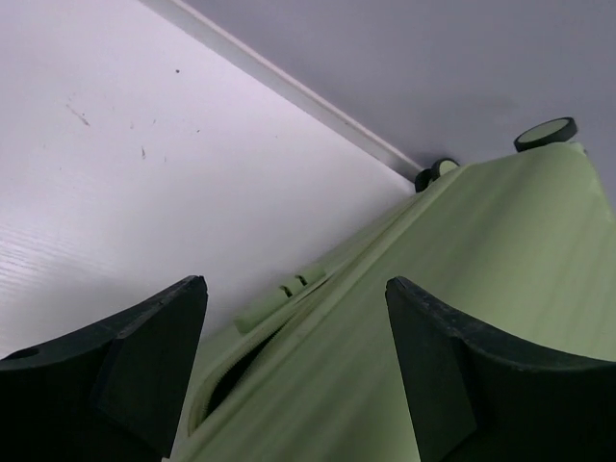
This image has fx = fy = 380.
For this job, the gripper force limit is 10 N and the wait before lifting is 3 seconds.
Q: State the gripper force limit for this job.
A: 10 N
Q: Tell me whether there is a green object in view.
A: Yes
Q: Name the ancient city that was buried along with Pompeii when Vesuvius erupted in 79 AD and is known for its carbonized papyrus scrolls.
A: The city was Herculaneum.
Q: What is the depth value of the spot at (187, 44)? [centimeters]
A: 37.4
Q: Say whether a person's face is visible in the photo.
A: No
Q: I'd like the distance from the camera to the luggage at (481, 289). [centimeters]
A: 22.8
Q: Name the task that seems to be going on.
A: Handling a green suitcase
